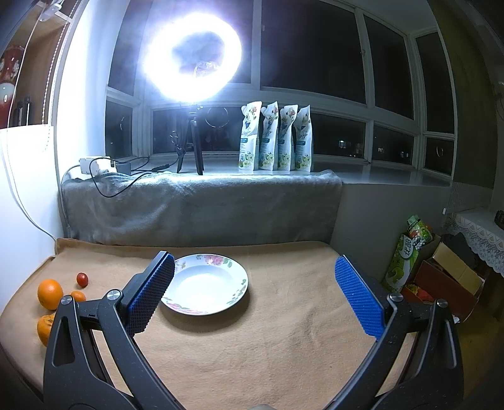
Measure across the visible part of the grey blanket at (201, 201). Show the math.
Physical span ≈ 17.1 cm
Endpoints: (201, 176), (202, 246)
Span in the image = sqrt((202 - 201)^2 + (246 - 176)^2) = 70 px
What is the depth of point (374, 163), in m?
1.229
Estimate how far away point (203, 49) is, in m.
0.430
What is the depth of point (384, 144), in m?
1.219
